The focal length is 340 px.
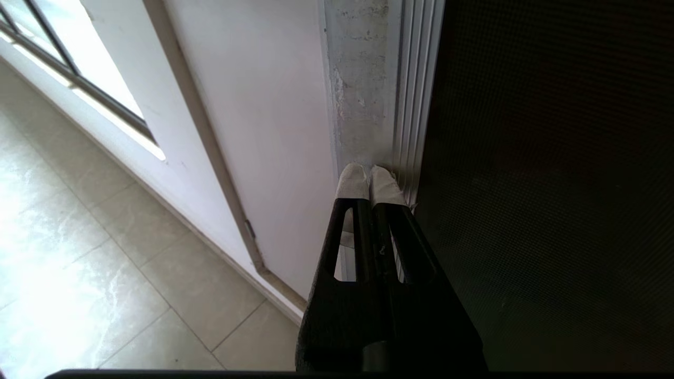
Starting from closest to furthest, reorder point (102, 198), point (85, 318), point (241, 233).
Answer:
point (241, 233)
point (85, 318)
point (102, 198)

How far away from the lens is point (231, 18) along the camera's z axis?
54.3 cm

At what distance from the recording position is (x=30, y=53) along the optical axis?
7.129 ft

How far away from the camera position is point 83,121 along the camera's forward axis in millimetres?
2122

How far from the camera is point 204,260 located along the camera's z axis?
162.8 centimetres

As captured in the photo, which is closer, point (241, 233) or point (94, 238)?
point (241, 233)

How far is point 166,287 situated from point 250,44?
1365 mm

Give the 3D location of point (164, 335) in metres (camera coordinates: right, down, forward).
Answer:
(-0.714, 0.598, 1.394)

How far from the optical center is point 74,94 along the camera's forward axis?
1.820 meters

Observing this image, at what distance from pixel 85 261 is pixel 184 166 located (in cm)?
100.5

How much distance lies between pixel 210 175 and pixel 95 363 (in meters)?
0.951

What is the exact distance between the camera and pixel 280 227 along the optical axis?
0.957 m

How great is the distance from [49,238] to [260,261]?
4.319 feet

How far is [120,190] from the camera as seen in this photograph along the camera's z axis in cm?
202.0

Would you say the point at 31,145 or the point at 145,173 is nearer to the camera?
the point at 145,173

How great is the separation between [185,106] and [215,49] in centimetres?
24.1

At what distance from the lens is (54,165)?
222.5cm

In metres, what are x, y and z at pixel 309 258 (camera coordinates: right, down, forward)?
(-0.079, 0.190, 0.948)

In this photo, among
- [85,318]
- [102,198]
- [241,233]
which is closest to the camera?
[241,233]

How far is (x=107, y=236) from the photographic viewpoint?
178.8 centimetres

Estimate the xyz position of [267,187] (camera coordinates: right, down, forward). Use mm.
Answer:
(-176, -6, 855)

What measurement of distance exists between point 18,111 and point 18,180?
983mm

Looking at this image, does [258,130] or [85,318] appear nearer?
[258,130]
